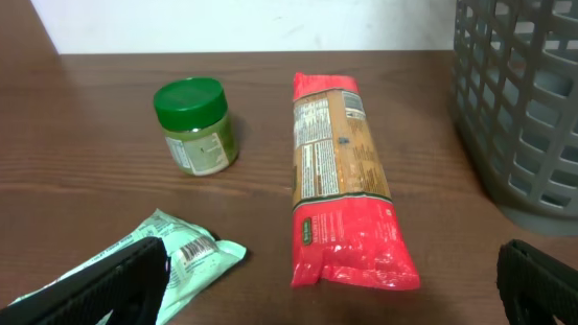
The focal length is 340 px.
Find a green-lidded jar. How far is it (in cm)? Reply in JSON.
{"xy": [188, 101], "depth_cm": 31.6}
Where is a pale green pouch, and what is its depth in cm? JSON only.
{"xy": [202, 256], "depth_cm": 24.0}
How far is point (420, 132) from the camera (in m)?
0.41
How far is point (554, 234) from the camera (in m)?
0.28
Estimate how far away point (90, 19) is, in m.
0.60
